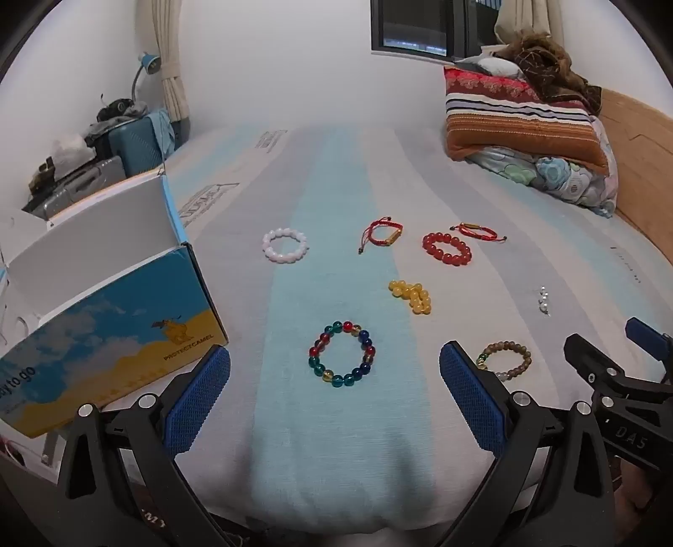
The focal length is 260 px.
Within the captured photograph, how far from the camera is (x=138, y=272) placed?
138 millimetres

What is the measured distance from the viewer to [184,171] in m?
0.718

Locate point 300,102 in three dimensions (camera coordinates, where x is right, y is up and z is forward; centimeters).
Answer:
(-16.3, 84.1, 104.1)

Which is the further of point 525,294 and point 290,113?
point 290,113

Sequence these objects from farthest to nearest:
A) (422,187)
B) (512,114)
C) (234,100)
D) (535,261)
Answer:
(234,100) → (512,114) → (422,187) → (535,261)

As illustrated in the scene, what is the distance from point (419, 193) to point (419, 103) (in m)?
0.855

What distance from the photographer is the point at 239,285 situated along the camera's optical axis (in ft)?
0.961

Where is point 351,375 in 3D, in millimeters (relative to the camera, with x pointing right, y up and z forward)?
(15, -84, 211)

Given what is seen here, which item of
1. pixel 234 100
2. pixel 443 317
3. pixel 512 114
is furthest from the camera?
pixel 234 100

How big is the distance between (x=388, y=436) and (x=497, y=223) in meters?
0.447

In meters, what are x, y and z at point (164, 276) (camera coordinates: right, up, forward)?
(-0.120, 0.000, 0.154)

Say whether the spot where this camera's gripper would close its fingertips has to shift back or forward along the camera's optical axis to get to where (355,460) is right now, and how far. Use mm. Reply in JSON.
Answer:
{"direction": "forward", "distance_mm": 25}

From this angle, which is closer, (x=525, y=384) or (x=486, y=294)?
(x=525, y=384)

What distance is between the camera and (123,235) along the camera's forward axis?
0.938 ft

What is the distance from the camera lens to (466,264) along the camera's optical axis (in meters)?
0.324

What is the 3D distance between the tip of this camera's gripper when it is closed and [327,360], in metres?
0.102

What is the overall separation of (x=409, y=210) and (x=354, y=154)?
0.436 metres

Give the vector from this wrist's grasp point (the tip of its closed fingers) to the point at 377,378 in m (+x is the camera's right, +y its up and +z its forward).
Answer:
(0.038, -0.053, 0.079)

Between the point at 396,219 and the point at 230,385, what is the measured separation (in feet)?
1.149

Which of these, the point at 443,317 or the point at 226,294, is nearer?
the point at 443,317

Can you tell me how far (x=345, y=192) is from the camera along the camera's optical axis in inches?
20.60

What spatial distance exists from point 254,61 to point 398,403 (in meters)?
1.411

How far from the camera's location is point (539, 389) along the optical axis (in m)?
0.178

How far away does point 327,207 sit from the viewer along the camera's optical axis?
459 millimetres

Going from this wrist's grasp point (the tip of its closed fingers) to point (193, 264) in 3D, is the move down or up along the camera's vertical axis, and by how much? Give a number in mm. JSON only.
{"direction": "up", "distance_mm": 43}

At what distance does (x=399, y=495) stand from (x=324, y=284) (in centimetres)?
22.8

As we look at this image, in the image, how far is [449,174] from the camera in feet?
2.251
